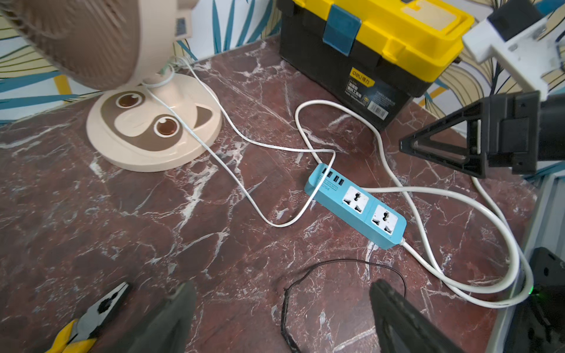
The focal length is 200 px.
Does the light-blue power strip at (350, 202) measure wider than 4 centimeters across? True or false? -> True.
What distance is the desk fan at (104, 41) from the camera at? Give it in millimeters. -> 180
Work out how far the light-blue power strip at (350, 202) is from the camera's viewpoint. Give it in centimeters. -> 30.8
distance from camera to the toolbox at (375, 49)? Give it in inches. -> 13.3
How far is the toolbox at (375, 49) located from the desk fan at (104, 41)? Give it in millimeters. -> 369
